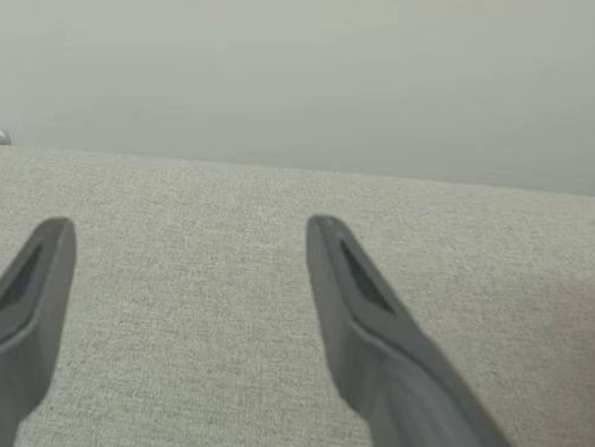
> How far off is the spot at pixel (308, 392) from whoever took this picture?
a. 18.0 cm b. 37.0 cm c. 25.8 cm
c
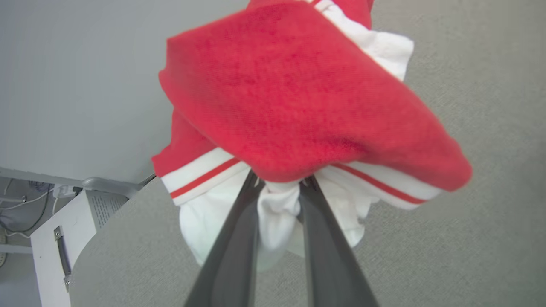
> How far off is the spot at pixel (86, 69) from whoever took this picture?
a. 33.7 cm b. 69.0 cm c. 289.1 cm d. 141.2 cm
a
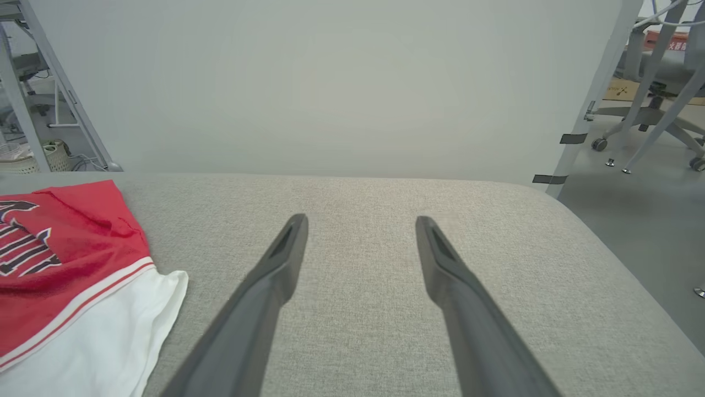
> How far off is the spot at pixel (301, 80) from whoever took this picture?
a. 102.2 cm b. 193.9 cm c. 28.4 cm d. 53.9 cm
d
